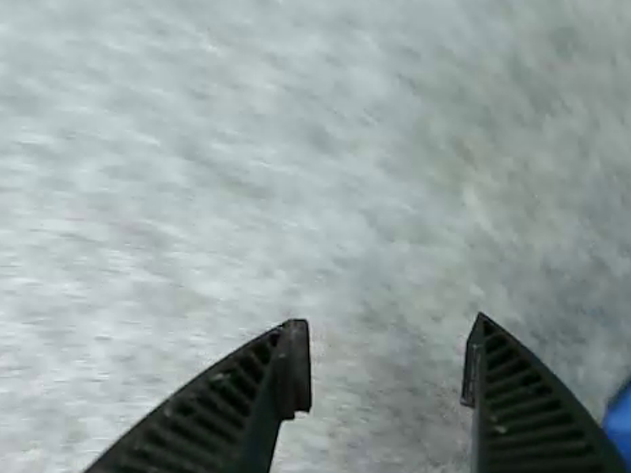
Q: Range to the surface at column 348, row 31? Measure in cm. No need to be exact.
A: That's 16 centimeters.
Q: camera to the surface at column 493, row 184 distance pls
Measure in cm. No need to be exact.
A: Around 17 centimeters.
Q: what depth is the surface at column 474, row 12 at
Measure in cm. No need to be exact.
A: Somewhere near 15 centimeters.
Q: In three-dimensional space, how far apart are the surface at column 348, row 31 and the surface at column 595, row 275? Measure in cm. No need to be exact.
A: It comes to 10 centimeters.
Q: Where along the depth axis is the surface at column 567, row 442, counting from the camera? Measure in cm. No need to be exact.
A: Around 9 centimeters.
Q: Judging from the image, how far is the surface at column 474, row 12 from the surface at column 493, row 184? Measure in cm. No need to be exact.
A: Approximately 5 centimeters.
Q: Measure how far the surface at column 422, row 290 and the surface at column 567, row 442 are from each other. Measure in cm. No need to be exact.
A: About 9 centimeters.
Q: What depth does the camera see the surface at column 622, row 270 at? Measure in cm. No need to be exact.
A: Estimated at 18 centimeters.
